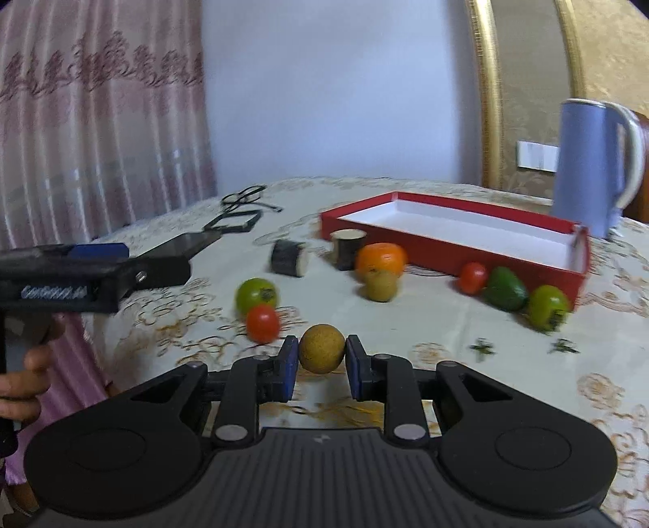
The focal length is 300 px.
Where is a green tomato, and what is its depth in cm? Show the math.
Location: (255, 292)
Endpoints: (235, 300), (276, 289)
Size in the image = sqrt((276 - 235)**2 + (300 - 289)**2) = 42 px
Physical size ~ 3.3 cm
Distance = focal length * physical size / size in the image = 300 * 3.3 / 42 = 23.6 cm
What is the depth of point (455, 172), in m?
1.00
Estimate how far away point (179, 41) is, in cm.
103.3
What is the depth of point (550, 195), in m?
0.79
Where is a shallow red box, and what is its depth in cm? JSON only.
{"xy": [519, 246], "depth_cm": 32.1}
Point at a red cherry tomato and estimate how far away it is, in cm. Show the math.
Location: (262, 319)
Endpoints: (260, 304), (265, 343)
Size in the image = sqrt((265 - 260)**2 + (343 - 304)**2) = 39 px
Physical size ~ 2.7 cm
Distance = focal length * physical size / size in the image = 300 * 2.7 / 39 = 20.8 cm
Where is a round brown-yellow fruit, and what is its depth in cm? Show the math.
Location: (321, 343)
Endpoints: (322, 323), (322, 373)
Size in the image = 373 - 323 = 50 px
Physical size ~ 2.2 cm
Distance = focal length * physical size / size in the image = 300 * 2.2 / 50 = 13.2 cm
